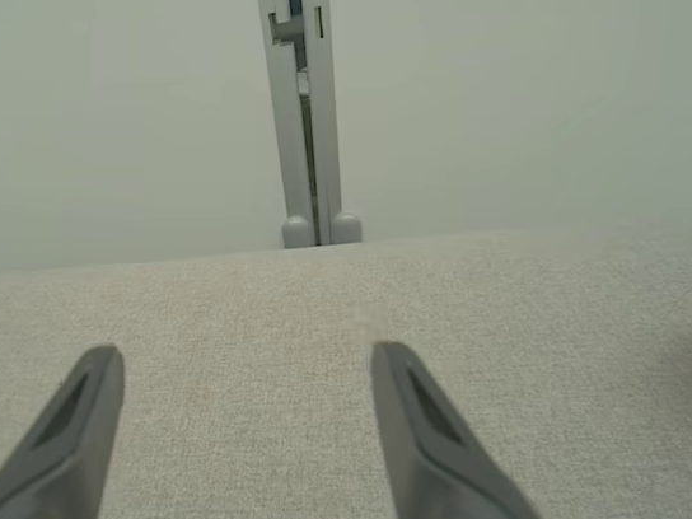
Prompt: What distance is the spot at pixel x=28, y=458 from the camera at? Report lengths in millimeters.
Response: 75 millimeters

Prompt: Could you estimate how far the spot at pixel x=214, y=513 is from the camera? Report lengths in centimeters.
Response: 27.2 centimeters

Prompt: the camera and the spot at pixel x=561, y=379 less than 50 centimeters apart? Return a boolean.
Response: true

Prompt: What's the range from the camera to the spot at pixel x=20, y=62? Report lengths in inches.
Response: 30.8 inches

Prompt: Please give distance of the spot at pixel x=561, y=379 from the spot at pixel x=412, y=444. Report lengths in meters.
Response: 0.276 meters

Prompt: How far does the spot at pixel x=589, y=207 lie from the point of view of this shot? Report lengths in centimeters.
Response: 87.6 centimeters

